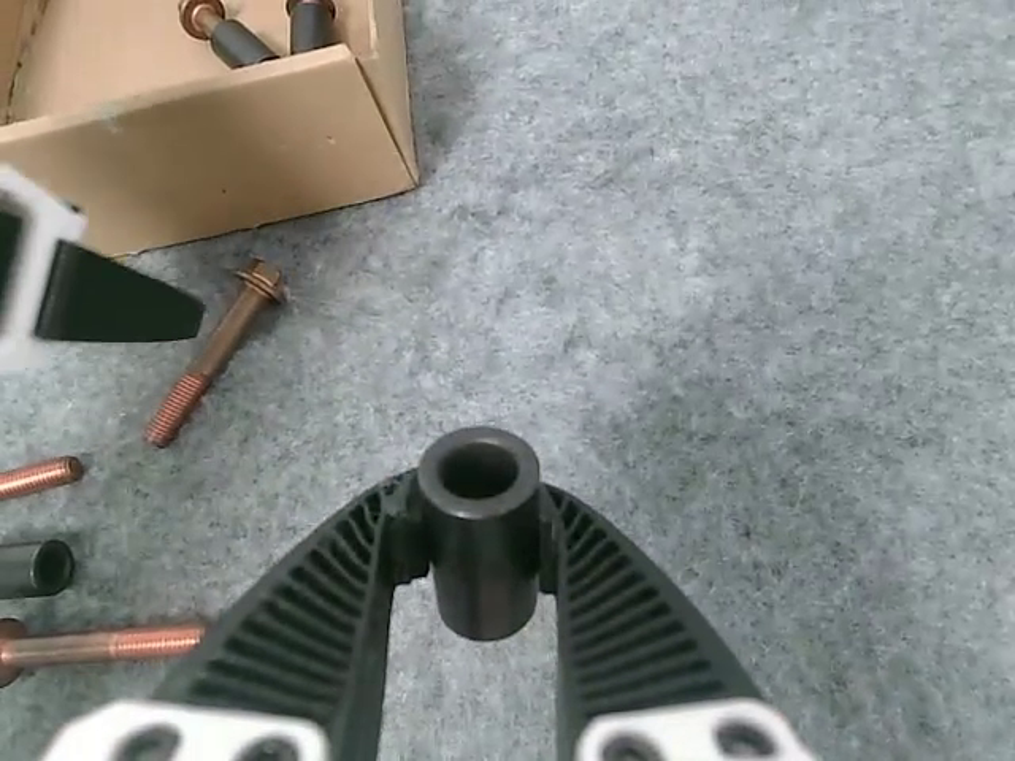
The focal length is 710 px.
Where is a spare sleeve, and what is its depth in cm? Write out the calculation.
Position in the image: (34, 566)
Opposite edges: (34, 542), (39, 596)
Apparent span = √((39 - 34)² + (596 - 542)²) = 54 px
True span ≈ 1.7 cm
Depth = focal length × true span / apparent span = 710 × 1.7 / 54 = 22.4 cm
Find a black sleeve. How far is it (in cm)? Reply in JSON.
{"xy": [476, 579], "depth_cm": 12.0}
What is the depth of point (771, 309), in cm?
24.0
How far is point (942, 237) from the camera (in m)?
0.241
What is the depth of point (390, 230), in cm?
27.6
